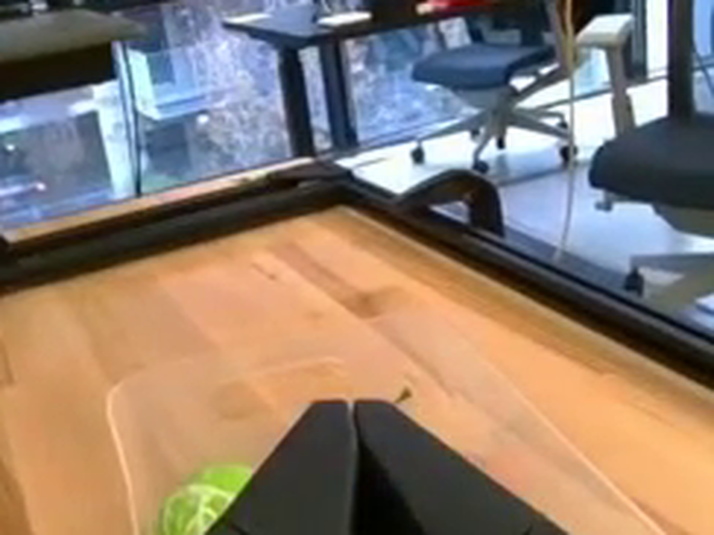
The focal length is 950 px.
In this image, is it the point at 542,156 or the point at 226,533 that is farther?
the point at 542,156

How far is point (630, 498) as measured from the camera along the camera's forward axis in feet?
1.391

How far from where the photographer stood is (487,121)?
11.847 feet

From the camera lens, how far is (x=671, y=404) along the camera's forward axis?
1.607 feet

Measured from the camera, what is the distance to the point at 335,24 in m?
2.477

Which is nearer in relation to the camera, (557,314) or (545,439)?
(545,439)

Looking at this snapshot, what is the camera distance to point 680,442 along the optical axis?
45.8 cm

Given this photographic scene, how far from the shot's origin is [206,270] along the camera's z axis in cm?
74.1

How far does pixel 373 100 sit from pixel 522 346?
3.097 m

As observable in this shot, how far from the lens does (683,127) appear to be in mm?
2484

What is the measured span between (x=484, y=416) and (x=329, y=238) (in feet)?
1.023

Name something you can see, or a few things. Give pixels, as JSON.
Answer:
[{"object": "clear plastic tub", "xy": [144, 451]}]

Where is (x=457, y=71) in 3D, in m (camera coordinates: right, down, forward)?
(0.356, -0.714, 3.516)

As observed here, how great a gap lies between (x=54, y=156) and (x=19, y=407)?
109.08 inches

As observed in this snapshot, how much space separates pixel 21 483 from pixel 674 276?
236.2 centimetres

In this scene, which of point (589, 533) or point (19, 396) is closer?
point (589, 533)

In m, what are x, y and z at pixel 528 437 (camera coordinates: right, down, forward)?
(0.082, 0.083, 0.470)

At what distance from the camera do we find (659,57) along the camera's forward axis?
9.771 ft
